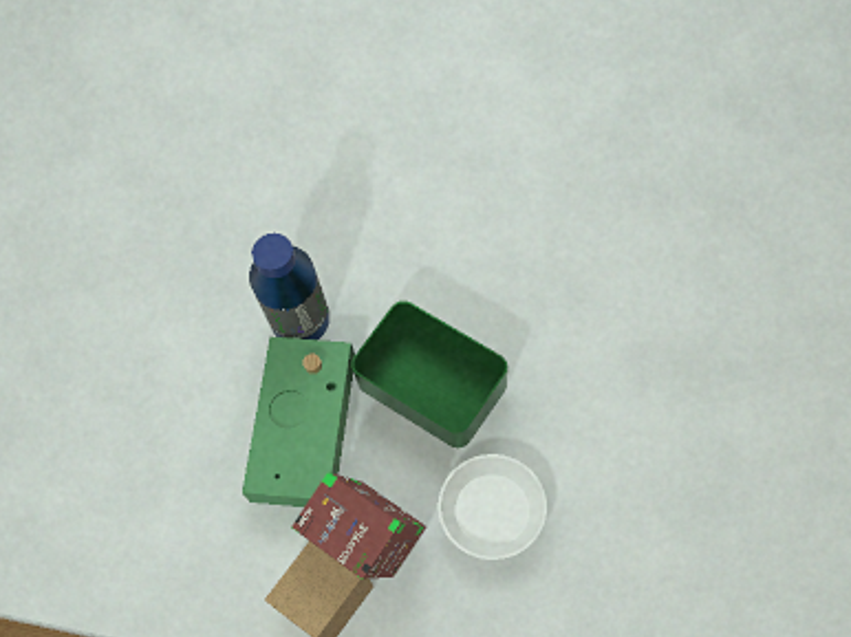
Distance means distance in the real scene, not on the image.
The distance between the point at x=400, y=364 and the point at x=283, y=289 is 12.0cm.
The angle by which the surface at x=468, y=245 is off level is 0°.
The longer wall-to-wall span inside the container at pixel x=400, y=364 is 10.3cm.
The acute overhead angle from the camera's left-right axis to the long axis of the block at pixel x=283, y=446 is 84°.
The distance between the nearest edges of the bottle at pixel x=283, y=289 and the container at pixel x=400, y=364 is 4.6cm.
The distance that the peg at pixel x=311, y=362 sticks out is 0.8cm.
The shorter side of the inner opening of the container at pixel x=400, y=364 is 7.0cm.
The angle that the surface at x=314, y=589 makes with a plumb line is 90°.
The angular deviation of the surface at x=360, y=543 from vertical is 75°.
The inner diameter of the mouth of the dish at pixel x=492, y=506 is 7.6cm.
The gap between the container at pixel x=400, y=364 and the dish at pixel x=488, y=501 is 1.6cm.
